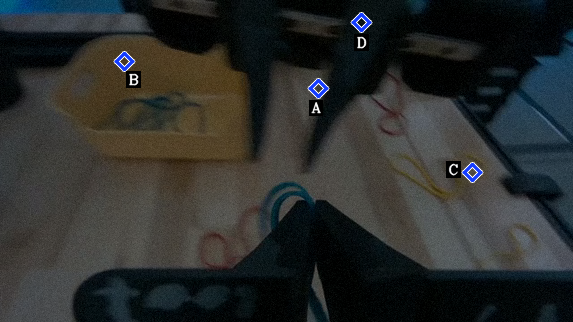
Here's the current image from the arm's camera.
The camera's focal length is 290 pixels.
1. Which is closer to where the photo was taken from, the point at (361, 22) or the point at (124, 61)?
point at (361, 22)
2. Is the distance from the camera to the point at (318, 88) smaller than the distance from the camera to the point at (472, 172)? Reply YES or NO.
NO
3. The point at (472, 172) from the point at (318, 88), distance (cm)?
23.6
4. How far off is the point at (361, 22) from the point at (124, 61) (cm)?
34.4
